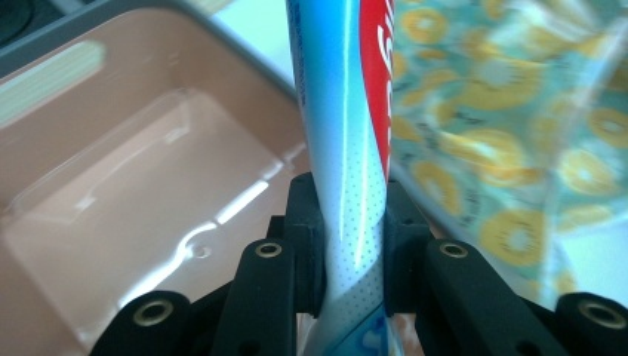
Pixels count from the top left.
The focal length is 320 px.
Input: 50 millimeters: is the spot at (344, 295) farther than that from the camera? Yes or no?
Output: Yes.
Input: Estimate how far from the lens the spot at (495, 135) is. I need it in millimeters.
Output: Somewhere near 277 millimeters.
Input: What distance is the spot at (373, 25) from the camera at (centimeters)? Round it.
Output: Its depth is about 8 centimeters.
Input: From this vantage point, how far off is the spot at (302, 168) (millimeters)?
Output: I'd say 243 millimeters.
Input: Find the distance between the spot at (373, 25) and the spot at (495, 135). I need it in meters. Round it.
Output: Around 0.24 meters, point to point.
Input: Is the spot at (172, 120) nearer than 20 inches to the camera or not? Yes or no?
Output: Yes.
